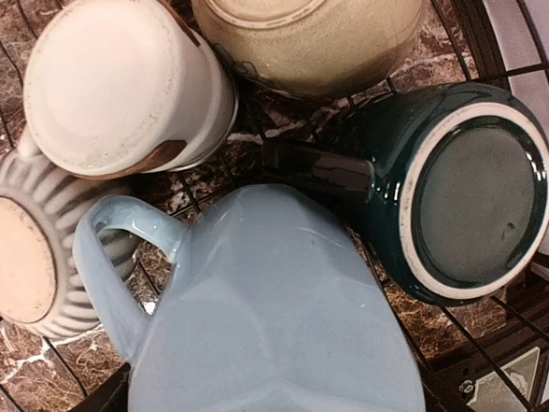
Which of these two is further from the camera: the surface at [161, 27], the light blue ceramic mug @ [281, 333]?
surface at [161, 27]
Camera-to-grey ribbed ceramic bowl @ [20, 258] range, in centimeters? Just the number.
10.2
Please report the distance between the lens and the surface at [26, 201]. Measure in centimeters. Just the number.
10.2
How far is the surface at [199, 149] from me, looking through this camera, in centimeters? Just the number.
14.0
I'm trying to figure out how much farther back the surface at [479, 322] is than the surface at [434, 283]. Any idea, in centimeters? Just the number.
13.1
